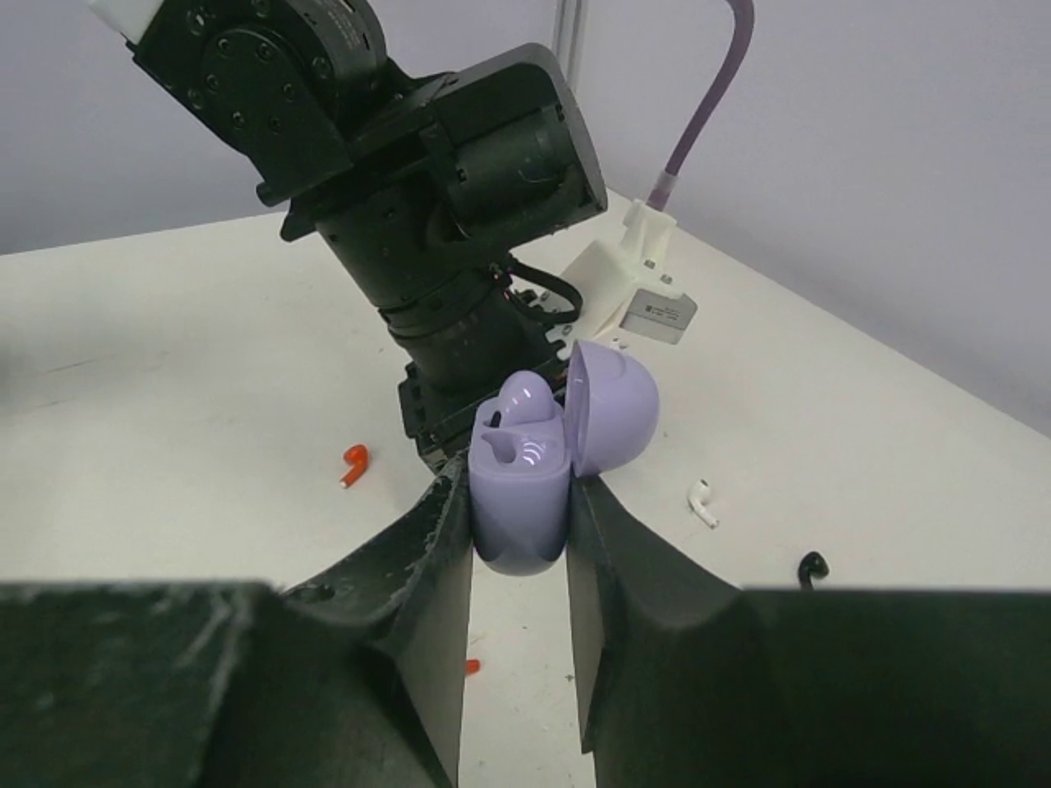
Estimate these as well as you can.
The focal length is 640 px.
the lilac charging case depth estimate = 130 millimetres
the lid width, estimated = 18 millimetres
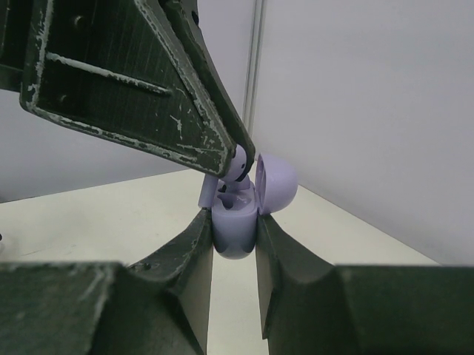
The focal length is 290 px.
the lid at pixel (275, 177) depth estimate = 120 millimetres
